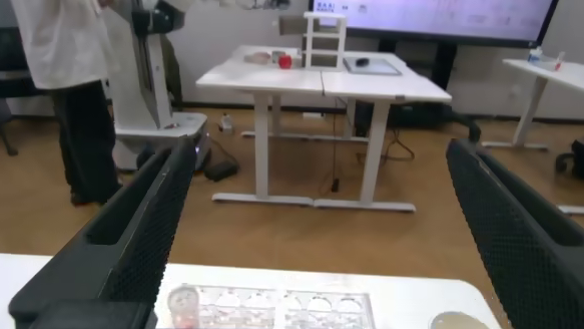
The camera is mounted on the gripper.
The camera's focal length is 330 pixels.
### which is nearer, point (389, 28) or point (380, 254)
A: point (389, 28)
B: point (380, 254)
B: point (380, 254)

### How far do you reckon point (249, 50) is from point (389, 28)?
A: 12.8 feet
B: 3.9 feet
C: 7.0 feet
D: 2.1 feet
B: 3.9 feet

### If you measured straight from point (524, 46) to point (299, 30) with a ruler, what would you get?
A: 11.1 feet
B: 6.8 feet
B: 6.8 feet

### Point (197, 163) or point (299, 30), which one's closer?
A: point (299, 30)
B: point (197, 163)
A: point (299, 30)

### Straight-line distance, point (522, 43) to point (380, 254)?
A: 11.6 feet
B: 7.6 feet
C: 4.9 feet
B: 7.6 feet

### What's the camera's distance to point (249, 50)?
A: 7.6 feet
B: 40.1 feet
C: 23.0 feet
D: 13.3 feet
A: 7.6 feet

